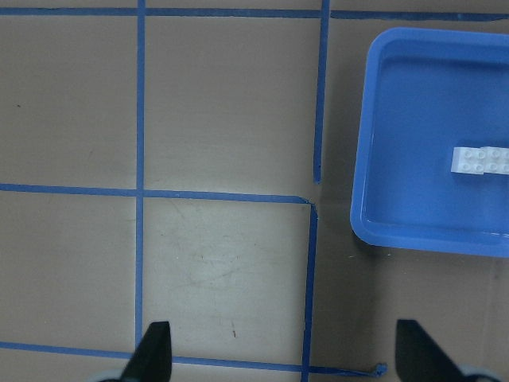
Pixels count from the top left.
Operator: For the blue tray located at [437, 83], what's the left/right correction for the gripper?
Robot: 0.22 metres to the right
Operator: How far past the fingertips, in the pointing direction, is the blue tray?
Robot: 0.33 metres
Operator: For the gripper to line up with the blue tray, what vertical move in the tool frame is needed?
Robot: 0.16 metres up
